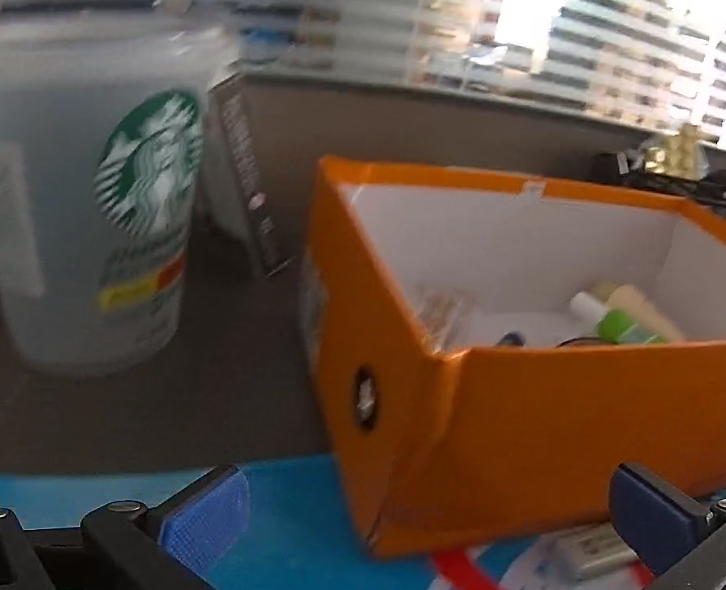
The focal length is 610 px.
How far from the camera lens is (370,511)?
0.226m

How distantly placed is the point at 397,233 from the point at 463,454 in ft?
0.642

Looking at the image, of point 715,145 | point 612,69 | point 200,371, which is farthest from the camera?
point 715,145

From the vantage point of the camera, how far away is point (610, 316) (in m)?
0.360

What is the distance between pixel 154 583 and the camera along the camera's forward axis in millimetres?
71

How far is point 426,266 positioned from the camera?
39.5 centimetres

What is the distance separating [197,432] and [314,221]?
135 mm

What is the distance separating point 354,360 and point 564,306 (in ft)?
0.804

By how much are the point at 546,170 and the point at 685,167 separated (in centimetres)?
15.3

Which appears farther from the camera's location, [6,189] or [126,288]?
[126,288]

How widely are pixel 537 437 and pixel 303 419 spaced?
0.133 m

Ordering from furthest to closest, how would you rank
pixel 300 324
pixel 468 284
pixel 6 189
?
pixel 468 284, pixel 300 324, pixel 6 189

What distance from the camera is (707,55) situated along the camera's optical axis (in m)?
0.506

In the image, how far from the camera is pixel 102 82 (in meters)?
0.232

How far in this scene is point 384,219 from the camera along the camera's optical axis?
14.56 inches

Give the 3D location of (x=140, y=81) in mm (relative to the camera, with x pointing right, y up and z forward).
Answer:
(-99, 93, 242)

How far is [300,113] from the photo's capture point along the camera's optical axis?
0.453 m

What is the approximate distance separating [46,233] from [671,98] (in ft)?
1.800

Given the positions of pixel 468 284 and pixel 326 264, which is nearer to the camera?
pixel 326 264

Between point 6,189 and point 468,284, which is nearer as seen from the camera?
point 6,189

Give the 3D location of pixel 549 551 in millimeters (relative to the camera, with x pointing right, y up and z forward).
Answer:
(81, -114, 242)

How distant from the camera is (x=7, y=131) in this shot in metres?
0.230

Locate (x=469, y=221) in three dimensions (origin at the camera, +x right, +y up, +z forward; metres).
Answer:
(0.068, 0.048, 0.384)
